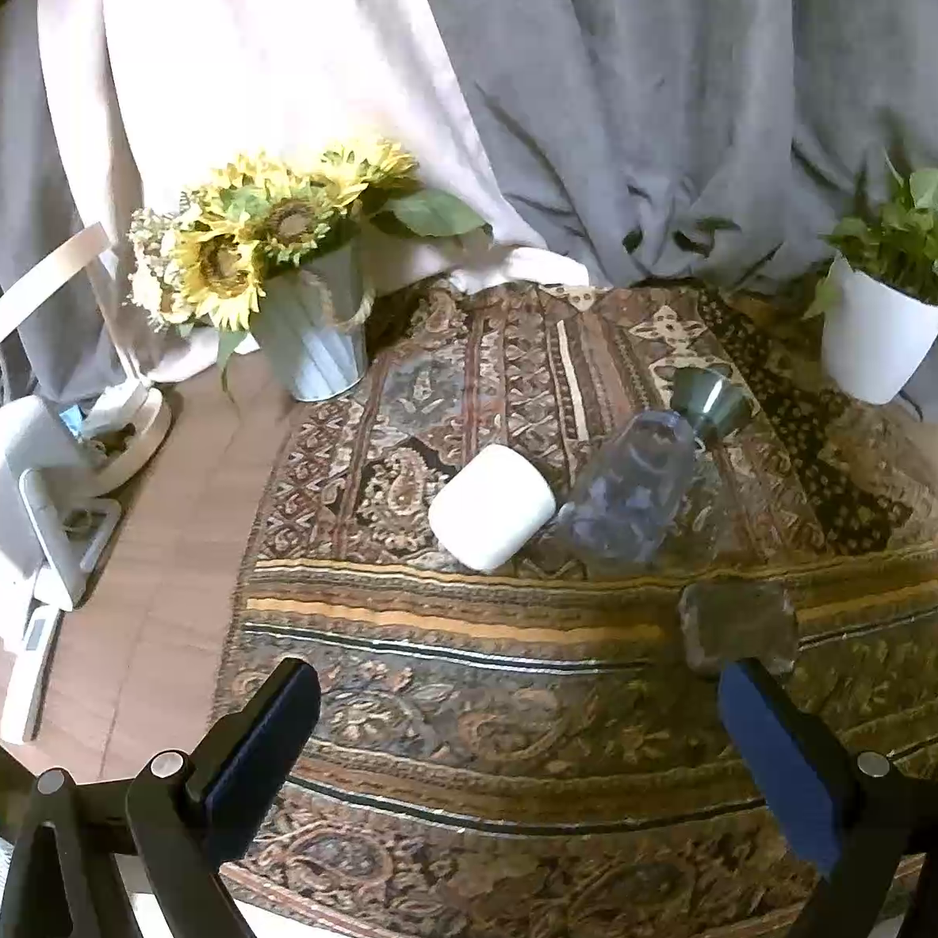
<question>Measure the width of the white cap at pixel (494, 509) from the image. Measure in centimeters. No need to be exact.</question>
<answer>8 centimeters</answer>
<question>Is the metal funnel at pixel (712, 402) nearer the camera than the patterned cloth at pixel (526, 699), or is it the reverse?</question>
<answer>The patterned cloth</answer>
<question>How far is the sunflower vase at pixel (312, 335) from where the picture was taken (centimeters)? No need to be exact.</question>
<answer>42 centimeters</answer>
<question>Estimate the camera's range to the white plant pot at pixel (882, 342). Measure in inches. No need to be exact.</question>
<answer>15 inches</answer>
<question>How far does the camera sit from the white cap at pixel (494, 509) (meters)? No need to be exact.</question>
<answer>0.31 meters</answer>
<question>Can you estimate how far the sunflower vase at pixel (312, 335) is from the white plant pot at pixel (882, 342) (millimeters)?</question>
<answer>577 millimeters</answer>
